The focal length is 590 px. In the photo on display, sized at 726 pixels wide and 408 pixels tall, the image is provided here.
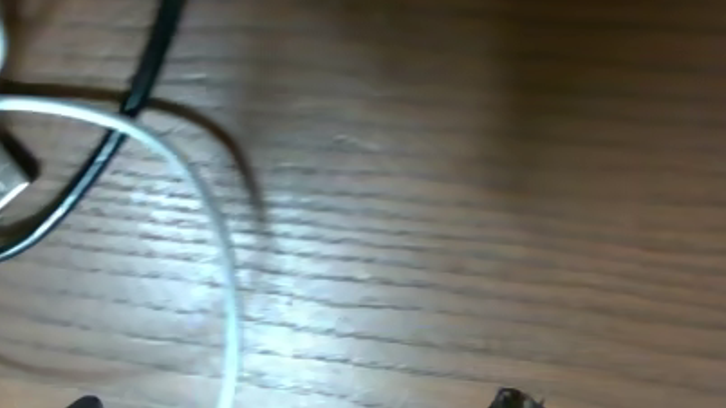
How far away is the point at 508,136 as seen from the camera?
12.1 cm

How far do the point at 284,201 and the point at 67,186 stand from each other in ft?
0.156

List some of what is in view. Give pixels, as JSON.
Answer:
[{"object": "black cable", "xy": [167, 33]}]

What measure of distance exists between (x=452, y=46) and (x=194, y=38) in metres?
0.049

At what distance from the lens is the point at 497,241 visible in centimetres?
13.0

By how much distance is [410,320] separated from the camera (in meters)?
0.137

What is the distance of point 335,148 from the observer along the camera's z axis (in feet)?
0.395

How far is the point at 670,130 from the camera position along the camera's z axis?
0.122m

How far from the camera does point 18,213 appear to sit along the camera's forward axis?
123mm

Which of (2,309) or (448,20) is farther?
(2,309)

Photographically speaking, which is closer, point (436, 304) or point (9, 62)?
point (9, 62)

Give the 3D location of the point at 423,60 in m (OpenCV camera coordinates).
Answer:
(0.011, -0.027, 0.115)

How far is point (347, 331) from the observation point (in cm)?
13.8

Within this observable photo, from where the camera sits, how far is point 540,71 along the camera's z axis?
0.382 ft

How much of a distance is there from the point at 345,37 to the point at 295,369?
0.079 m

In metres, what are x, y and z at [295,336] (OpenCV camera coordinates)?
(-0.016, 0.032, 0.138)
